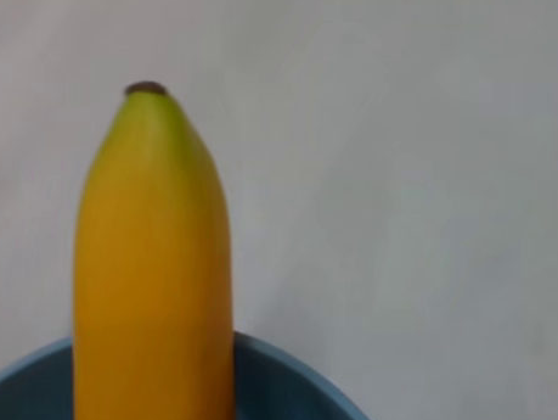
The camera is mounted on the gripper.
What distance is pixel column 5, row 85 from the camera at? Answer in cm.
In this image, the depth of pixel column 5, row 85 is roughly 34.0 centimetres.
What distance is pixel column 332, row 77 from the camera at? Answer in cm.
In this image, the depth of pixel column 332, row 77 is roughly 30.2 centimetres.
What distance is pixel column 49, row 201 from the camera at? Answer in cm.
In this image, the depth of pixel column 49, row 201 is roughly 30.5 centimetres.
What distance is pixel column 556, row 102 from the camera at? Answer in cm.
In this image, the depth of pixel column 556, row 102 is roughly 27.7 centimetres.
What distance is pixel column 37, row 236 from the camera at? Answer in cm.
In this image, the depth of pixel column 37, row 236 is roughly 30.0 centimetres.
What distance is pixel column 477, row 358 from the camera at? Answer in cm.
In this image, the depth of pixel column 477, row 358 is roughly 24.4 centimetres.
